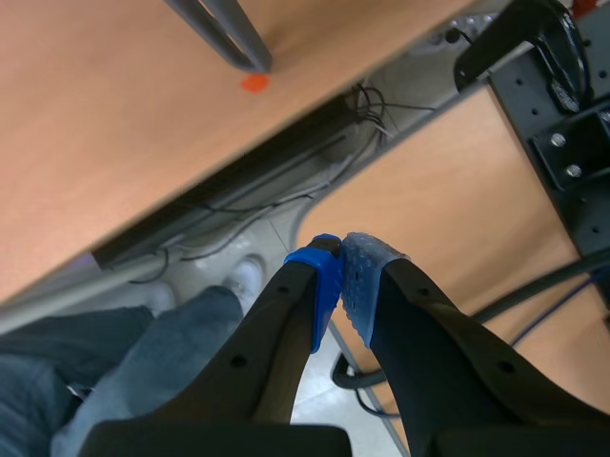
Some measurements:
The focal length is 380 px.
(1) How far is the spot at pixel (294, 208) from where the picture was taken?
Solution: 1.141 meters
(2) How far is the spot at pixel (18, 108) from where the picture was taken?
Solution: 0.412 meters
(3) How far is the spot at pixel (76, 52) from where the picture was taken?
Solution: 0.397 meters
(4) How far is the spot at pixel (463, 268) from where the picture was taken?
Solution: 0.366 meters
(5) How far is the spot at pixel (286, 321) from where the picture was taken?
Solution: 0.081 meters
(6) How far is the spot at pixel (556, 173) from where the picture was taken?
Solution: 0.331 meters
(7) How far from the camera would you say the spot at pixel (188, 321) is?
Solution: 0.882 meters
